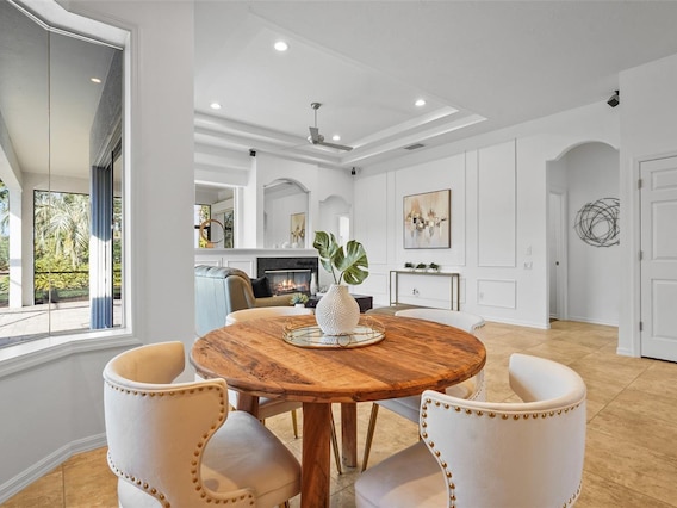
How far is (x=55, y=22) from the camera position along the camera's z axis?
6.54ft

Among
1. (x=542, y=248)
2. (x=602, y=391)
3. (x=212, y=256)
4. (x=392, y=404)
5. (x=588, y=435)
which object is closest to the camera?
(x=392, y=404)

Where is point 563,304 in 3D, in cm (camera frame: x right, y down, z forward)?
(353, 79, 558)

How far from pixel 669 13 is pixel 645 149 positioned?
3.91 feet

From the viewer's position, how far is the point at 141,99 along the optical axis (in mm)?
2063

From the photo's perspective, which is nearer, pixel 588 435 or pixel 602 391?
pixel 588 435

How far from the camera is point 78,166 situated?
2192mm

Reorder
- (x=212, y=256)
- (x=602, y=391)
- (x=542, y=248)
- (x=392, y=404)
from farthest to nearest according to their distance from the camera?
(x=212, y=256)
(x=542, y=248)
(x=602, y=391)
(x=392, y=404)

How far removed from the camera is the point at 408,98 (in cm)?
460

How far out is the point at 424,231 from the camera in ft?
21.4

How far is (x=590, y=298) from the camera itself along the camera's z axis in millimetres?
5308

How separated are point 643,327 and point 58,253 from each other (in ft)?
16.2

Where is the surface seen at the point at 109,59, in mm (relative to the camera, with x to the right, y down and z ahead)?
(-1413, -1202, 2222)

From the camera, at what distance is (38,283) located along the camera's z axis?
1.97 metres

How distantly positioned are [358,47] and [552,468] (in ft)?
11.1

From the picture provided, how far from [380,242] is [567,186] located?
3.39 metres

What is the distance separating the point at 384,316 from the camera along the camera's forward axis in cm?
194

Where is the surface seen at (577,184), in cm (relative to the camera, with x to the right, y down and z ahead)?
(366, -107, 545)

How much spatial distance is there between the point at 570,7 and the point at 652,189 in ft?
6.41

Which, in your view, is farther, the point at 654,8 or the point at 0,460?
the point at 654,8

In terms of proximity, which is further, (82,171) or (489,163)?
(489,163)

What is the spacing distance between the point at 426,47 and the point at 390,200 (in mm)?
4076

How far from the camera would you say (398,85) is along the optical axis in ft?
13.8
